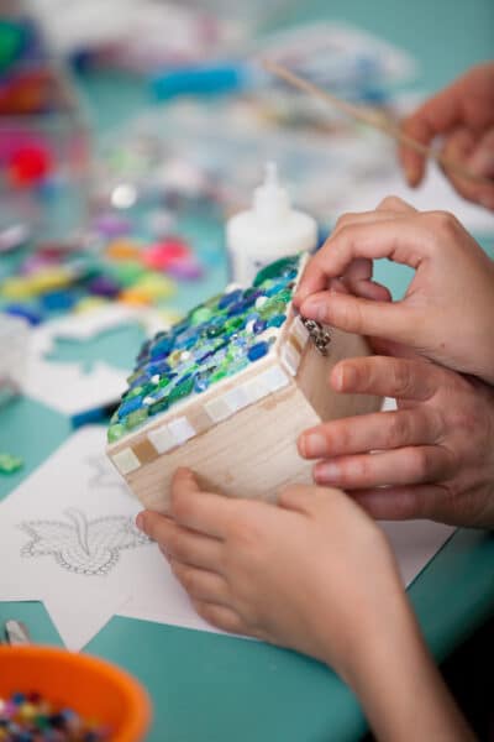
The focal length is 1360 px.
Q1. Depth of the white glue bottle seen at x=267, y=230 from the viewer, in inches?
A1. Roughly 28.3 inches from the viewpoint.

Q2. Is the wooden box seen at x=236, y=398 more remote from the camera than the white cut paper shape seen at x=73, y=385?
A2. no

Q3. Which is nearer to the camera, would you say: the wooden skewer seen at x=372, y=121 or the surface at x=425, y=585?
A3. The surface at x=425, y=585 is in front.

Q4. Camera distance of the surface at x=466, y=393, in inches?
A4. I'd estimate 24.8 inches.

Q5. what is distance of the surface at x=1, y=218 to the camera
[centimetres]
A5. About 98.3 centimetres from the camera.

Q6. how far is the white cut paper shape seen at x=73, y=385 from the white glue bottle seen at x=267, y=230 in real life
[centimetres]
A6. That's roughly 15.3 centimetres.

